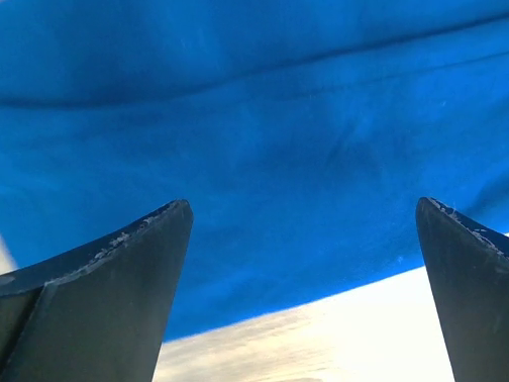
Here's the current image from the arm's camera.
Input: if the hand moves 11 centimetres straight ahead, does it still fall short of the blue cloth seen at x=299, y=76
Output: no
